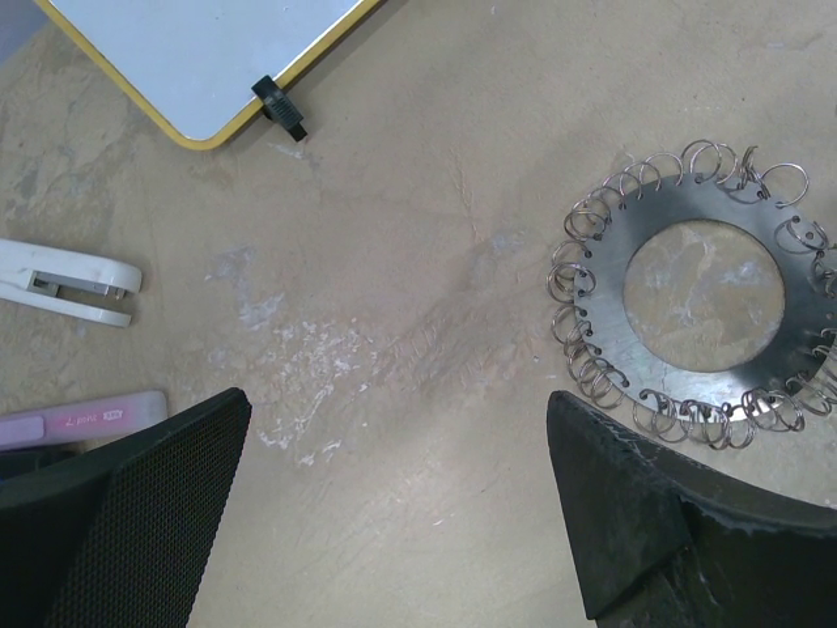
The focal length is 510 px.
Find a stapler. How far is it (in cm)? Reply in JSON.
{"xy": [35, 271], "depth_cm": 31.6}
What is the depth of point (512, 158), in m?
0.309
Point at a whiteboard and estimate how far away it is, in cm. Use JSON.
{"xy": [192, 55], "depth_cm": 29.3}
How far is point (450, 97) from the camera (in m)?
0.320
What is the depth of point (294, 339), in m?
0.313
